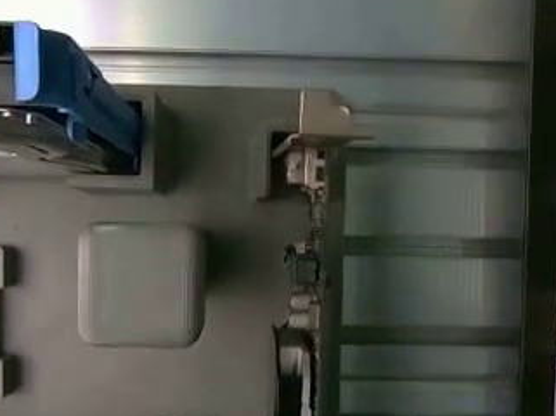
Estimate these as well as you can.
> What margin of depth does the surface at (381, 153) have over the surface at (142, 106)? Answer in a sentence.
Measured from the camera, the surface at (381, 153) sits behind the surface at (142, 106) by 4.7 cm.
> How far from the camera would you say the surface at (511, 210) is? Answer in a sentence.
In camera coordinates, the surface at (511, 210) has a depth of 30.5 cm.
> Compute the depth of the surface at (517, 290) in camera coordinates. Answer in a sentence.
Seen from the camera, the surface at (517, 290) lies at a depth of 30.4 cm.
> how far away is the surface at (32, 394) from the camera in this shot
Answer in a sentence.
The camera is separated from the surface at (32, 394) by 28.8 cm.
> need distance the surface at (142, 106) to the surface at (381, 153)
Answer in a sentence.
As the crow flies, the surface at (142, 106) to the surface at (381, 153) is 10.8 cm.
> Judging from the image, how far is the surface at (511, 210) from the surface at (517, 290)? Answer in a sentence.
The vector from the surface at (511, 210) to the surface at (517, 290) has a length of 3.5 cm.
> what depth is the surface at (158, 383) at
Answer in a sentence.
The distance from the camera to the surface at (158, 383) is 29.2 cm.
